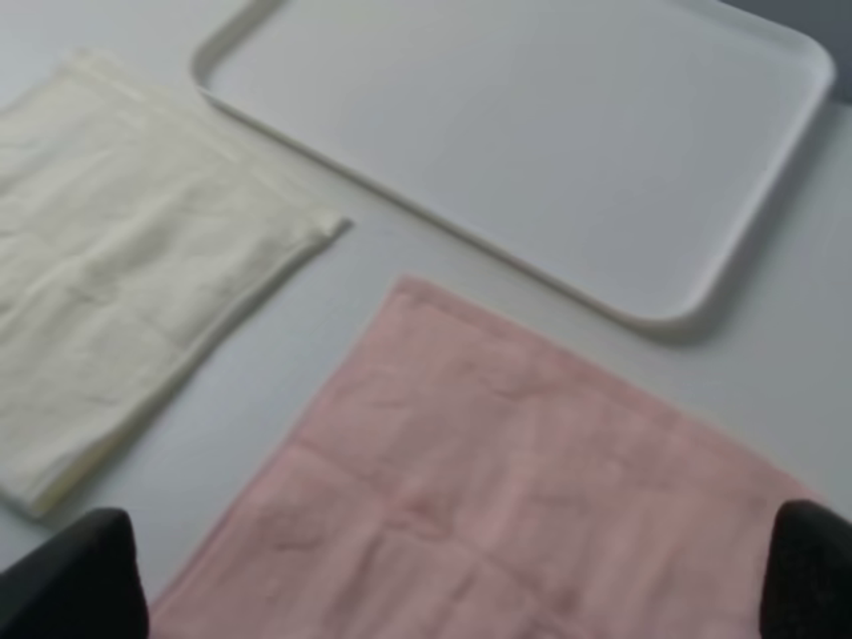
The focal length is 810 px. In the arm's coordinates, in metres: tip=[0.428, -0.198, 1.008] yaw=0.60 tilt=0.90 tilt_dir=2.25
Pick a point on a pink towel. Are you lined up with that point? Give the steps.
Pink towel: pixel (507, 491)
Going straight down, the gripper lands: below the image
Gap right in the image ≈ 0.019 m
Gap up in the image ≈ 0.083 m
Image right, in the arm's axes = (cos(yaw), sin(yaw)) = (cos(0.60), sin(0.60)) = (0.825, 0.565)
Image up, in the arm's axes = (-sin(yaw), cos(yaw)) = (-0.565, 0.825)
Move = gap right × image right + gap up × image up = 0.019 × (0.825, 0.565) + 0.083 × (-0.565, 0.825) = (-0.031, 0.079) m
Goal = tip + move = (0.428, -0.198) + (-0.031, 0.079) = (0.397, -0.119) m
Length of the move = √((-0.031)² + 0.079²) = 0.085 m
Lined up (within 0.02 m)? 0.085 ≥ 0.02, so no
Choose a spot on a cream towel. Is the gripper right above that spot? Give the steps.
Cream towel: pixel (120, 253)
Going straight down, the gripper lands: below the image
Gap right in the image ≈ -0.192 m
Gap up in the image ≈ 0.224 m
Image right, in the arm's axes = (cos(yaw), sin(yaw)) = (cos(0.60), sin(0.60)) = (0.825, 0.565)
Image up, in the arm's axes = (-sin(yaw), cos(yaw)) = (-0.565, 0.825)
Move = gap right × image right + gap up × image up = -0.192 × (0.825, 0.565) + 0.224 × (-0.565, 0.825) = (-0.285, 0.076) m
Goal = tip + move = (0.428, -0.198) + (-0.285, 0.076) = (0.143, -0.122) m
Length of the move = √((-0.285)² + 0.076²) = 0.295 m
Lined up (within 0.02 m)? 0.295 ≥ 0.02, so no
